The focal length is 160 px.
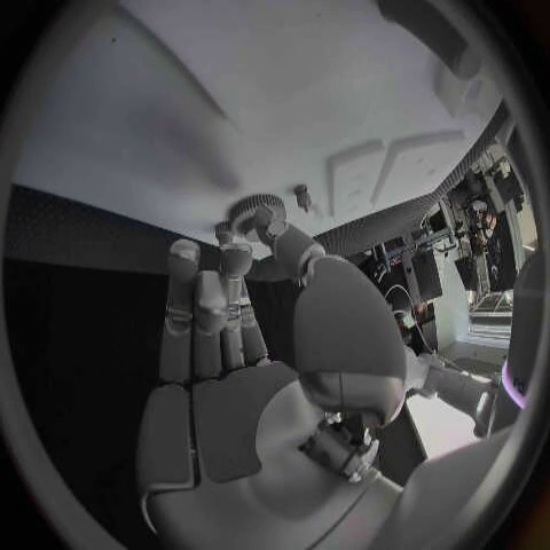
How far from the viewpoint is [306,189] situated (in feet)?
0.45

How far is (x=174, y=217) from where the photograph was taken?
124 mm

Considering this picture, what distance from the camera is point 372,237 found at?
42.4cm

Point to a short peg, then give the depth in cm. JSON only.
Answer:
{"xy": [301, 196], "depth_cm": 13.5}

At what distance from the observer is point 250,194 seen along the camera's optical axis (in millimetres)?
131

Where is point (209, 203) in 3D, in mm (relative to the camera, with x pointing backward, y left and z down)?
(-125, 54, -50)

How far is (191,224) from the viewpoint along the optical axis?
0.472 ft

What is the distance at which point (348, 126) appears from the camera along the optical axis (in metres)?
0.08

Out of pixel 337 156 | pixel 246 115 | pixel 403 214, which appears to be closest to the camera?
pixel 246 115

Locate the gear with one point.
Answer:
[251, 209]

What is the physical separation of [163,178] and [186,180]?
0.66 inches

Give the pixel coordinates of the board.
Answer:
[229,92]

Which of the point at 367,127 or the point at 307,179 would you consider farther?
the point at 307,179

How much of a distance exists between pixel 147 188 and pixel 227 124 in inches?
2.70

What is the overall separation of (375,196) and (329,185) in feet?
0.31

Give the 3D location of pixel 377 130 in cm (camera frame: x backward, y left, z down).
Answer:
(-7.9, -8.0, -8.6)

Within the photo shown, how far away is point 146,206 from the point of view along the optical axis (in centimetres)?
9.7

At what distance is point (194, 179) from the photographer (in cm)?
9.5

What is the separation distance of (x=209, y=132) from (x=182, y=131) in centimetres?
1.5
